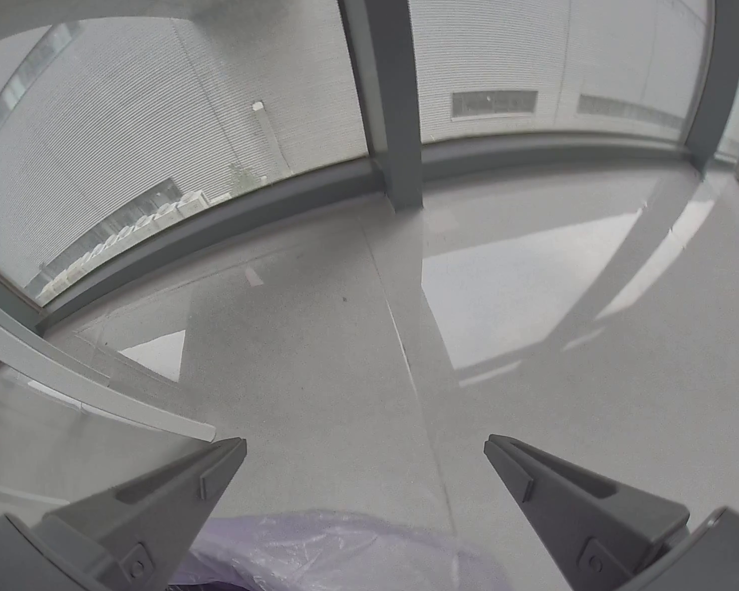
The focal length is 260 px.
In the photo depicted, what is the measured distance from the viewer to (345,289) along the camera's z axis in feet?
1.481

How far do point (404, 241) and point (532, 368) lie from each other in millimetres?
312

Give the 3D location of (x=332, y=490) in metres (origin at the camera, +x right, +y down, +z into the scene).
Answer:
(-0.045, 0.248, 0.277)

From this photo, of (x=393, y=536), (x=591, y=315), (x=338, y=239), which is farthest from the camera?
(x=338, y=239)

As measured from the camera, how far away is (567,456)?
10.03 inches

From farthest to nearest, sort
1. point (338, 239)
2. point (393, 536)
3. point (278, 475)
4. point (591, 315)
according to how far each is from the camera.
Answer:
point (338, 239), point (591, 315), point (278, 475), point (393, 536)

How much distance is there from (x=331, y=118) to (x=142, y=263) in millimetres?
620

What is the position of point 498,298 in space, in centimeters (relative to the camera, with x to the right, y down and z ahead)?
(20.8, 0.3, 39.7)

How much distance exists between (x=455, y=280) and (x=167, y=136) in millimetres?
664

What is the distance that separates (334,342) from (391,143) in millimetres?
347

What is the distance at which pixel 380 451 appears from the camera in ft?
0.993

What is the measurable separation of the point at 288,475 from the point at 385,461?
0.437 ft

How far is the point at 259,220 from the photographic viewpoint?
59.4 cm

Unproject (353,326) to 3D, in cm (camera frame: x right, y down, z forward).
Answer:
(-2.5, 4.9, 40.9)

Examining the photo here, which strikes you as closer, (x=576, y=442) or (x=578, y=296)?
(x=576, y=442)

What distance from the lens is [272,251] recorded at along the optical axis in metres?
0.543

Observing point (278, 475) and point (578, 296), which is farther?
point (578, 296)

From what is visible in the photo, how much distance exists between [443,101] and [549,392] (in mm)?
607

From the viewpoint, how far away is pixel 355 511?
0.259m

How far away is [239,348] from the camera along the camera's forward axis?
0.417m

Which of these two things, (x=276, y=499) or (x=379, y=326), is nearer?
(x=276, y=499)

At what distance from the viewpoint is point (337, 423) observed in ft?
1.073

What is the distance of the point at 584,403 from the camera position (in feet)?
0.935
